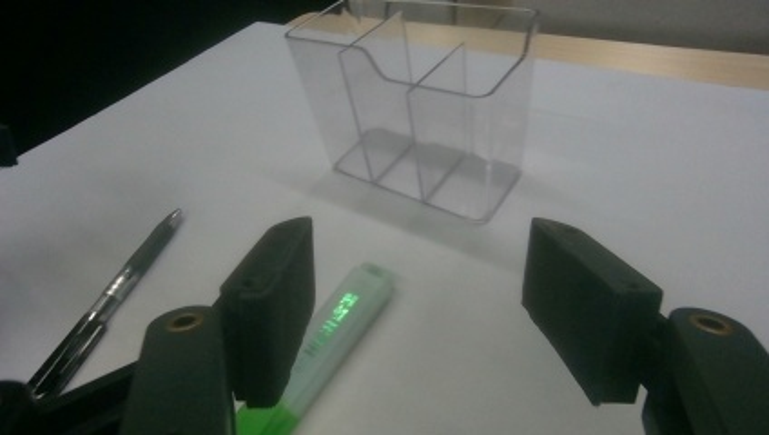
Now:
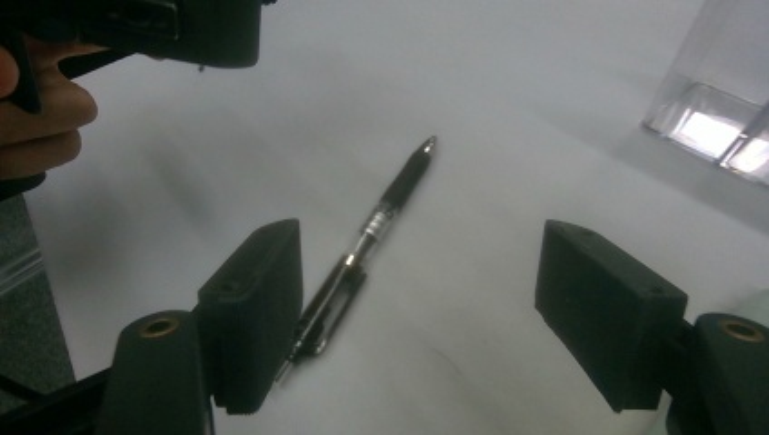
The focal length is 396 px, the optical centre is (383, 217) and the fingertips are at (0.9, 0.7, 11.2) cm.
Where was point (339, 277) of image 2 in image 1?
[80, 331]
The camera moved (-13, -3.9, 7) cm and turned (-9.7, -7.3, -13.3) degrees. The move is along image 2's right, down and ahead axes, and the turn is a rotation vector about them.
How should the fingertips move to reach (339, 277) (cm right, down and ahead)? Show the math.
Same point in image 1: (80, 331)
Lens distortion: small
With the camera's turn undone = (80, 331) rotated by (9.7, 7.3, 13.3) degrees = (149, 196)
Disparity in x = 149 - 339 = -190 px
Pixels from centre = 149 - 383 = -234 px
Depth = (focal length * move right - pixels from centre * move ahead) / disparity = (396 * (-13) - (-234) * 7) / (-190) = (-5148 - (-1638)) / (-190) = -3510 / (-190) = 18.5 cm
Right of the camera = (x - centre x) * depth / focal length = (339 - 383) * 18.5 / 396 = -2.1 cm
Down from the camera = (y - centre y) * depth / focal length = (277 - 217) * 18.5 / 396 = 2.8 cm
Offset = (right, down, depth) - fingertips = (-2.1, 2.8, 18.5) - (0.9, 0.7, 11.2) = (-3.0, 2.1, 7.3) cm
Between the fingers? no
